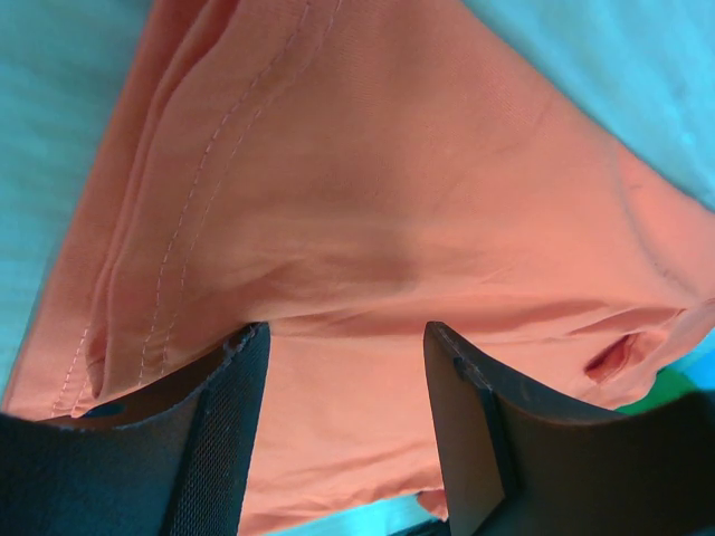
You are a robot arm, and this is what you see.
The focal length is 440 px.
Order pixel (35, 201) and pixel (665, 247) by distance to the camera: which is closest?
pixel (35, 201)
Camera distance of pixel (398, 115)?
112 mm
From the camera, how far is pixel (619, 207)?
196 mm
